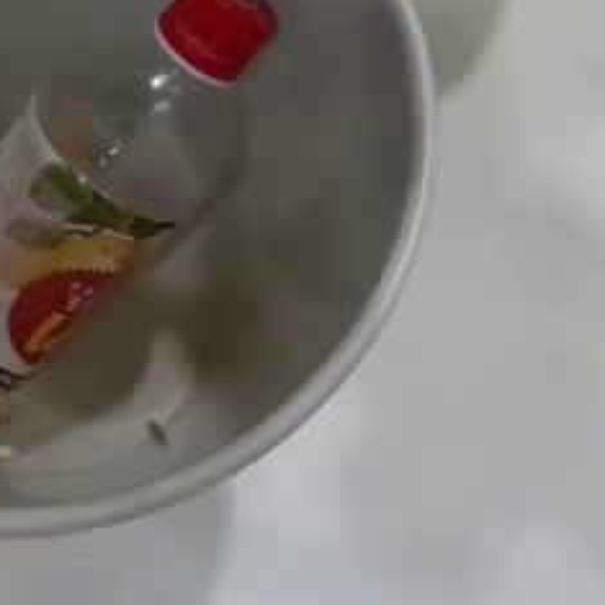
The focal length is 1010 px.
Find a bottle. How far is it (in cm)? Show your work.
Location: (83, 184)
Endpoints: (6, 135), (137, 258)
Size in pixels = sqrt((137 - 6)^2 + (258 - 135)^2) = 180 px
Actual size ≈ 6.0 cm
Depth = focal length * actual size / size in pixels = 1010 * 6.0 / 180 = 33.7 cm
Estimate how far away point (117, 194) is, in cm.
32.0
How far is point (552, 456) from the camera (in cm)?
47.1
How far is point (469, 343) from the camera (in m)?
0.48
